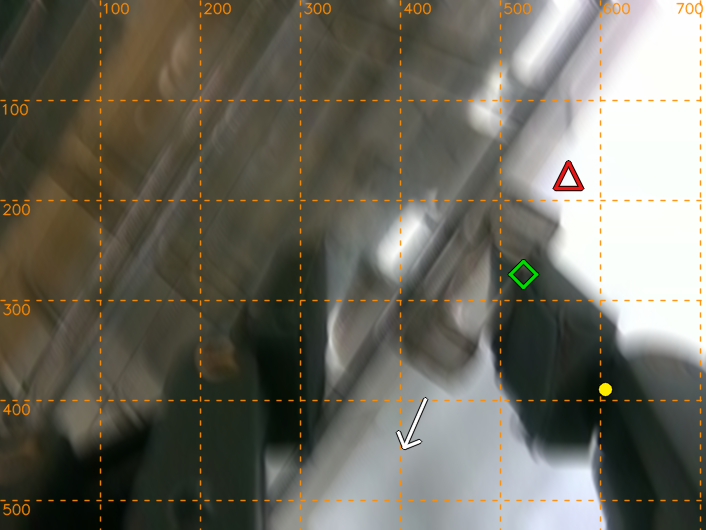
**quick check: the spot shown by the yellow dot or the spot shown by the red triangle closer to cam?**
The spot shown by the yellow dot

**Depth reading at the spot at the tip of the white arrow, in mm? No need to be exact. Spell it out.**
One hundred seventy-two millimetres

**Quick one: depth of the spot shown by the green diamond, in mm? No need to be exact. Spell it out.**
Seventy-eight millimetres

